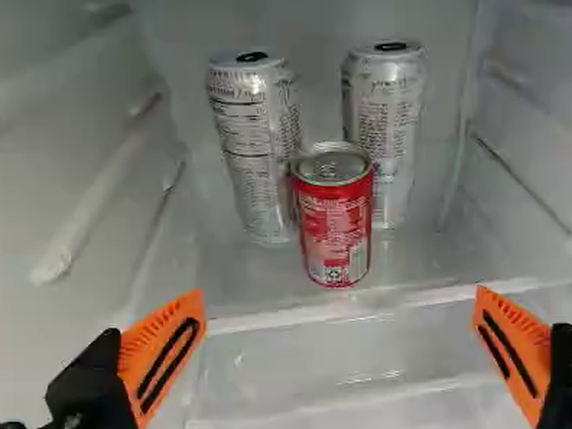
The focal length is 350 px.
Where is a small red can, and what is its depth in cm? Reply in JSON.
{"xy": [332, 178], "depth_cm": 22.2}
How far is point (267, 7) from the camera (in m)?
0.359
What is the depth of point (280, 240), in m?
0.303
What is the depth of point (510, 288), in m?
0.270
